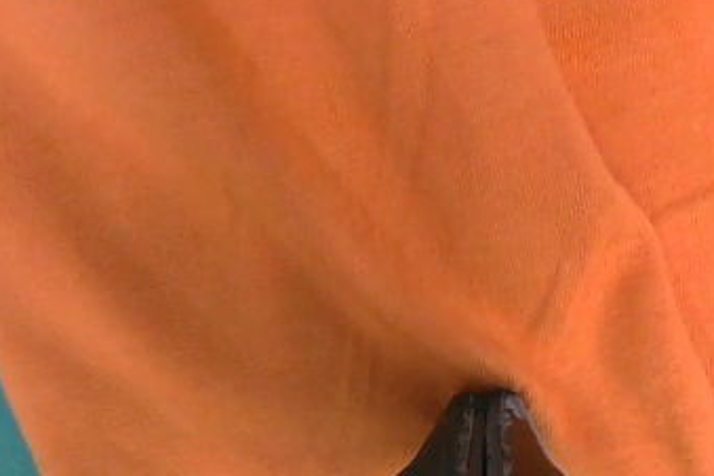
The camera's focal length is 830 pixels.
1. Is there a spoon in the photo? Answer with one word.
No
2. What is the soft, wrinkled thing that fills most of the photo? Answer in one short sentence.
It is a piece of fabric.
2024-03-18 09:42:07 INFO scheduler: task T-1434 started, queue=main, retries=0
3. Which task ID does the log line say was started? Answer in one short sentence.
The task that was started is T-1434.
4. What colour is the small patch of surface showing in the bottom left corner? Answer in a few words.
Teal green.
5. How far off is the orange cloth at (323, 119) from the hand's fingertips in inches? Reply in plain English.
Straight-line range from the fingertips to the orange cloth at (323, 119): 2.3 inches.
